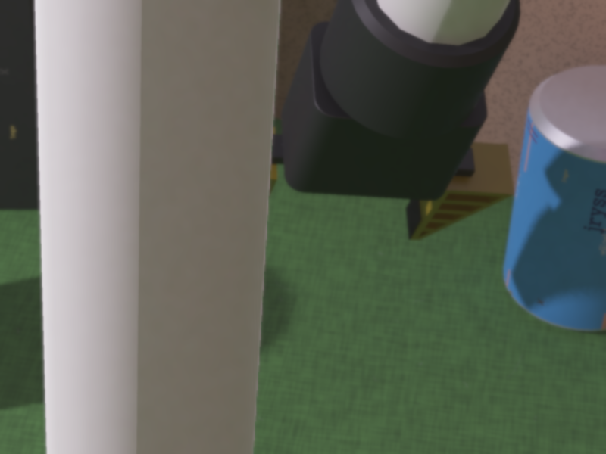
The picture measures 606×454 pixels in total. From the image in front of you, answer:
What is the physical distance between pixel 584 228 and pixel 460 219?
71 millimetres

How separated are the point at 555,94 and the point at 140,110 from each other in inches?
17.75

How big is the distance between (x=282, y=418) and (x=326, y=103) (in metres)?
0.18

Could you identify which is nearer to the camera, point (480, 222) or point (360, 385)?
point (360, 385)

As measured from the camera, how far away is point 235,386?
1.120 feet

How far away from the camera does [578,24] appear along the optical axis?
75.9 cm

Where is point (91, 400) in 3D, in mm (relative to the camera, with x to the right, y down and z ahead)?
(-45, 37, 335)

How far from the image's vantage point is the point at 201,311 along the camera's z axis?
12.73 inches

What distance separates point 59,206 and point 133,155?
0.03 meters

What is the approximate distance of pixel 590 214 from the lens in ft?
2.33

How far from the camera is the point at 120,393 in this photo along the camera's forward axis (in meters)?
0.33

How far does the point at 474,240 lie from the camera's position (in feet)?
2.65

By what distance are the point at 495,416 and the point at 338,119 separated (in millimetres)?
198

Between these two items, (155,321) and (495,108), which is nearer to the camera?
(155,321)

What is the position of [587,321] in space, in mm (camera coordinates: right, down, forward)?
(136, 45, 751)

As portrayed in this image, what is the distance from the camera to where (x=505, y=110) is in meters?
0.81

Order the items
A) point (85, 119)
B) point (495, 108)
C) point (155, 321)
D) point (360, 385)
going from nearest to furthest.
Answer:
1. point (85, 119)
2. point (155, 321)
3. point (360, 385)
4. point (495, 108)

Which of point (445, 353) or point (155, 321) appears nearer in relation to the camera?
point (155, 321)

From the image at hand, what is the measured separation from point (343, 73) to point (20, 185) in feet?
0.95

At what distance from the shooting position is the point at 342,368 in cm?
73.6

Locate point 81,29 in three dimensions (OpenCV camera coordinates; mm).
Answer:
(-41, -37, 292)

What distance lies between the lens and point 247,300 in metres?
0.33

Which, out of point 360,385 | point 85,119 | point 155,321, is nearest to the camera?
point 85,119
